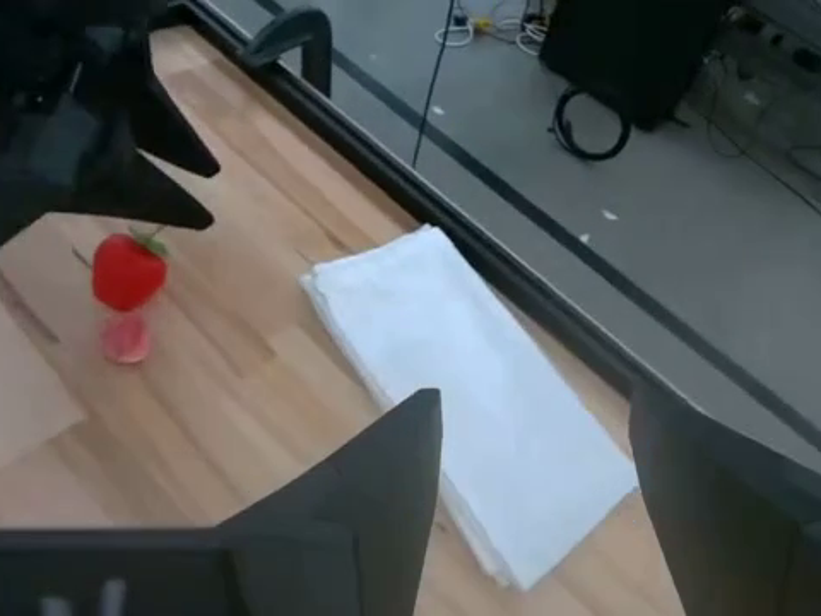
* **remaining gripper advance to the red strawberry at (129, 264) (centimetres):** 21
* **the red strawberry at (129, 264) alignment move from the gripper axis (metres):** left 0.22 / down 0.03
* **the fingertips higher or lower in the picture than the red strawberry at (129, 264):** lower
